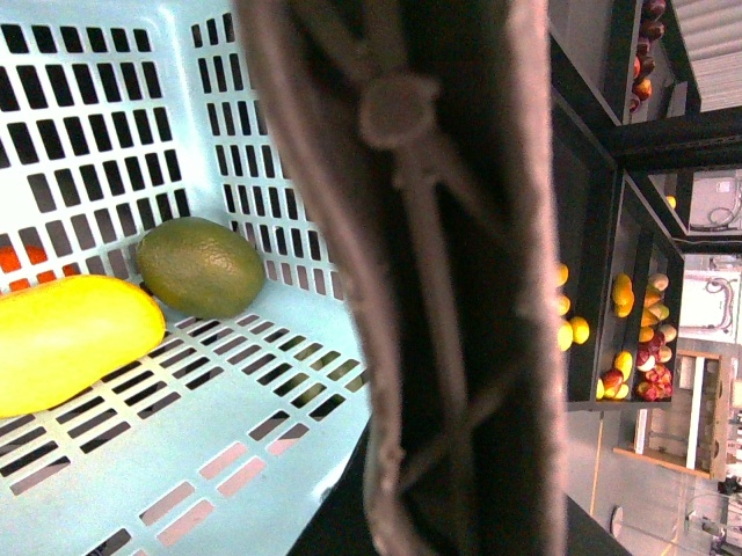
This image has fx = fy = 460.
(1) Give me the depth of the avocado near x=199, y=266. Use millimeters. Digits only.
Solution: 278
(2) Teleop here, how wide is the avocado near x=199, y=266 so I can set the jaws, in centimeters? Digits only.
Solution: 7.5
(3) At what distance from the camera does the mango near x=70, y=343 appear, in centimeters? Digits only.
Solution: 22.8
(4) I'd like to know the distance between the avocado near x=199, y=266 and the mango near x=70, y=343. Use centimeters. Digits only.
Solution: 7.9
